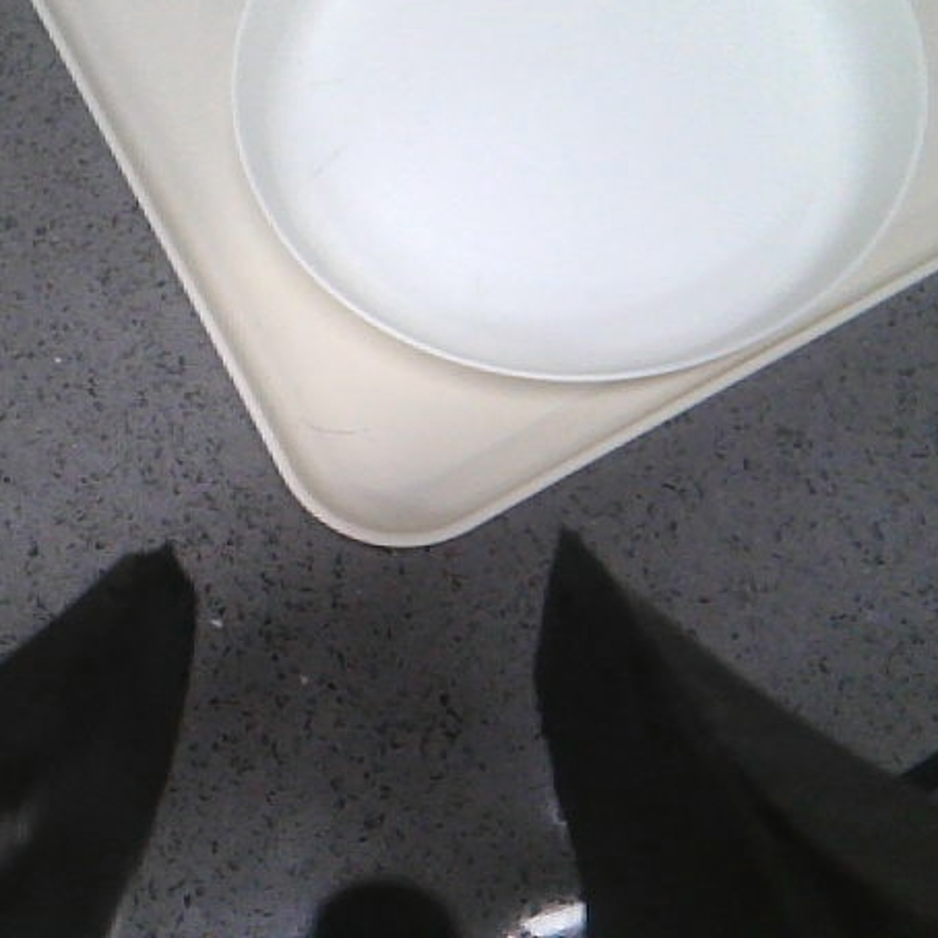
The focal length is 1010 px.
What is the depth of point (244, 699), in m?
0.25
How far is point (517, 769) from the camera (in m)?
0.24
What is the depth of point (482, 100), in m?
0.30
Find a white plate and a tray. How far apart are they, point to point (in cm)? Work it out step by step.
White plate: pixel (558, 162), depth: about 28.9 cm
Tray: pixel (397, 443), depth: about 26.6 cm
Gap across the image: about 9.2 cm
Depth gap = 28.9 - 26.6 = 2.3 cm
Total distance = sqrt(gap across the image^2 + depth gap^2) = sqrt(9.2^2 + 2.3^2) = 9.5 cm
